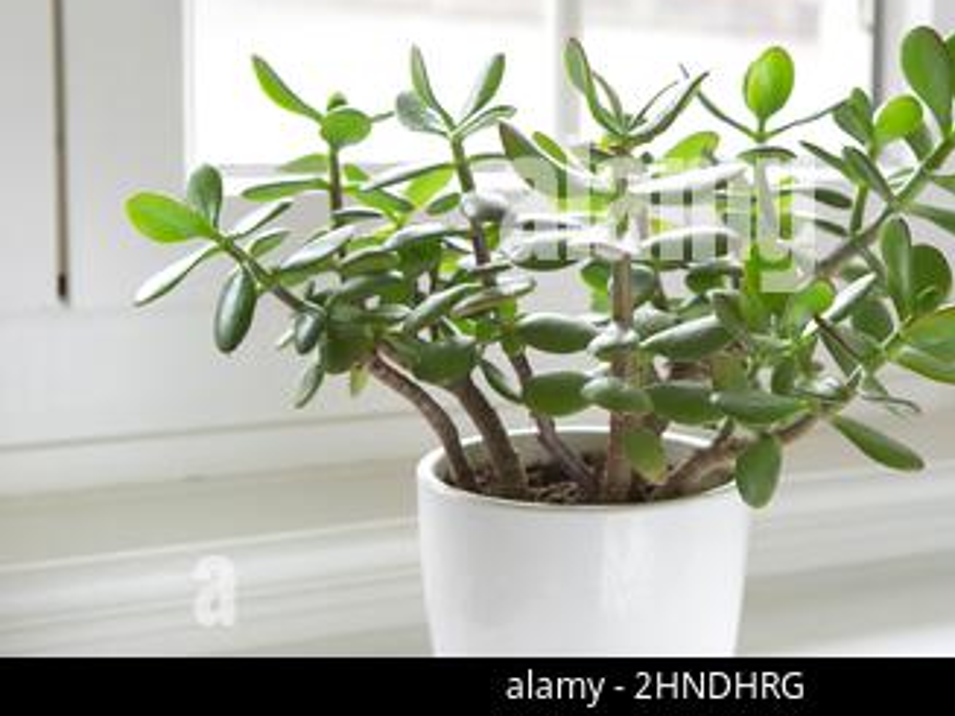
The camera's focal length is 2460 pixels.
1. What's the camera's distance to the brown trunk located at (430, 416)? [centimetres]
Maybe 109.9 centimetres.
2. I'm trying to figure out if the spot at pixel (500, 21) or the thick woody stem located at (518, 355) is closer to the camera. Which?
The thick woody stem located at (518, 355), by the look of it.
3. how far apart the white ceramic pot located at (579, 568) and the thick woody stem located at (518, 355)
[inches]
It comes to 4.0 inches.
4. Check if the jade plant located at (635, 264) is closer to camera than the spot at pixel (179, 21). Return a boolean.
true
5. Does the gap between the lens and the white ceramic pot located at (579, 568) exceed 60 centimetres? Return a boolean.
true
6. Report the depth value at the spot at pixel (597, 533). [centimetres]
Approximately 104.6 centimetres.
